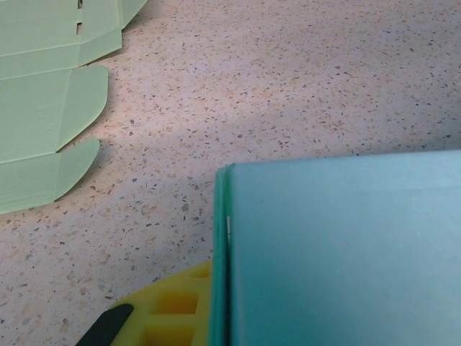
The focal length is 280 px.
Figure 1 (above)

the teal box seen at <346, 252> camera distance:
4.9 cm
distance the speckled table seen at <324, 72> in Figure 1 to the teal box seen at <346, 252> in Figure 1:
21.0 cm
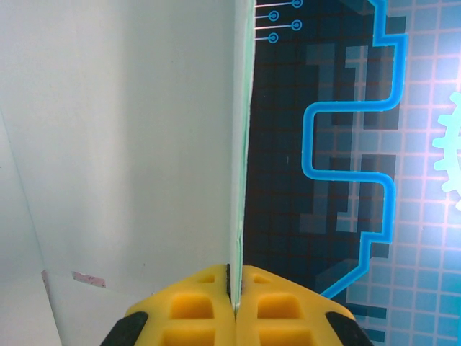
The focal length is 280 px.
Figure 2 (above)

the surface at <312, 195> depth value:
49.6 cm
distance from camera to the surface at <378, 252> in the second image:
47.8 cm
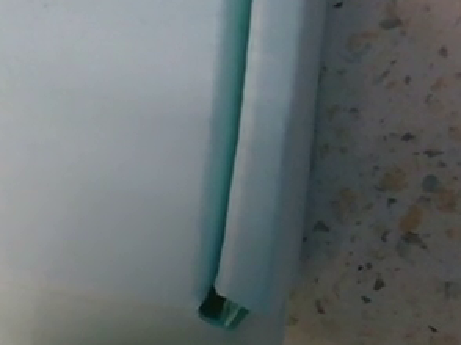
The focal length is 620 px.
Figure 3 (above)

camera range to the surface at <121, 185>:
7.9 cm
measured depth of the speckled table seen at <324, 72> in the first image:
22.8 cm
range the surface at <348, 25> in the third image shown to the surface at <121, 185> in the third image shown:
5.4 cm
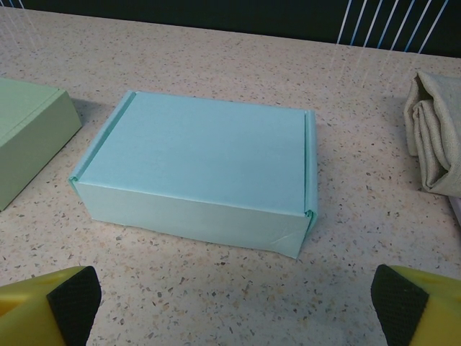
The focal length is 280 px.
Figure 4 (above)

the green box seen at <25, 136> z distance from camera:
21.3 cm
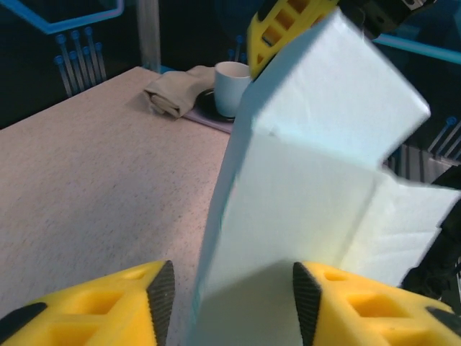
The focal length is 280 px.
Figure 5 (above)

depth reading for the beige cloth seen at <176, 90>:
65.3 cm
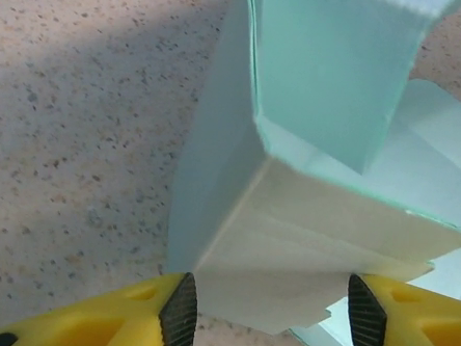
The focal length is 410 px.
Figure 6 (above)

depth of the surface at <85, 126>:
20.3 cm
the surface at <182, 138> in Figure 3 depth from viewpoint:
7.7 cm
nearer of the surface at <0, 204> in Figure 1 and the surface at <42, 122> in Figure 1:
the surface at <0, 204> in Figure 1
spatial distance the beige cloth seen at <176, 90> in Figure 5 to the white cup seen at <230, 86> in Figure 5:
14.1 cm
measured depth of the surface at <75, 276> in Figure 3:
8.0 cm
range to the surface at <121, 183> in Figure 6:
19.3 cm
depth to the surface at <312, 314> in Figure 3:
11.1 cm
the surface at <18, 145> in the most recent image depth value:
19.2 cm
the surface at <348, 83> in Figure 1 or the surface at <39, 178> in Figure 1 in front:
the surface at <39, 178> in Figure 1
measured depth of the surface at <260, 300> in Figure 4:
17.0 cm
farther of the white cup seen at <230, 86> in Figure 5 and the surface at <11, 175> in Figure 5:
the white cup seen at <230, 86> in Figure 5
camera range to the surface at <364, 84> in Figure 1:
21.7 cm
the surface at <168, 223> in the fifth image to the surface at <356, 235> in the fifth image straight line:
37.2 cm
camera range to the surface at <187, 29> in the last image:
24.5 cm
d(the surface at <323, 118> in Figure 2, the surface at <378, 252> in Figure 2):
24.6 cm
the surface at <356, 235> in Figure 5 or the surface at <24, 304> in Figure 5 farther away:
the surface at <24, 304> in Figure 5
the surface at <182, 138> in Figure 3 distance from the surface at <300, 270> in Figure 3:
4.5 cm
